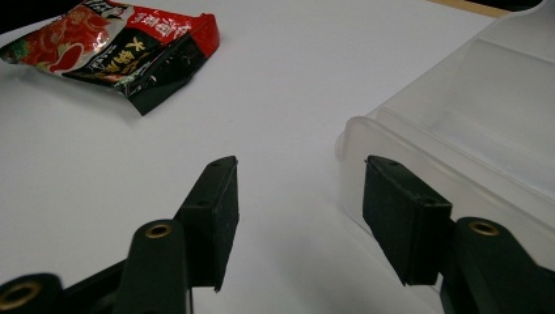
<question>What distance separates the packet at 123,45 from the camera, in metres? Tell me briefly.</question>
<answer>Roughly 0.314 m from the viewpoint.</answer>
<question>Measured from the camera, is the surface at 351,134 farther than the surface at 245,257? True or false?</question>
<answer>False.</answer>
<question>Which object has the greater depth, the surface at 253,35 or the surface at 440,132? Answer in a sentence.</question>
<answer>The surface at 253,35 is farther.</answer>
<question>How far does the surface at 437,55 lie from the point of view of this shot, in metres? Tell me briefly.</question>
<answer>Maybe 0.289 m.</answer>
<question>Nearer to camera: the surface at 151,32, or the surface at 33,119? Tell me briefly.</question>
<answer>The surface at 33,119, I think.</answer>
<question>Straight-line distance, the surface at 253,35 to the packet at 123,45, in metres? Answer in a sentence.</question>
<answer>It comes to 0.147 m.</answer>
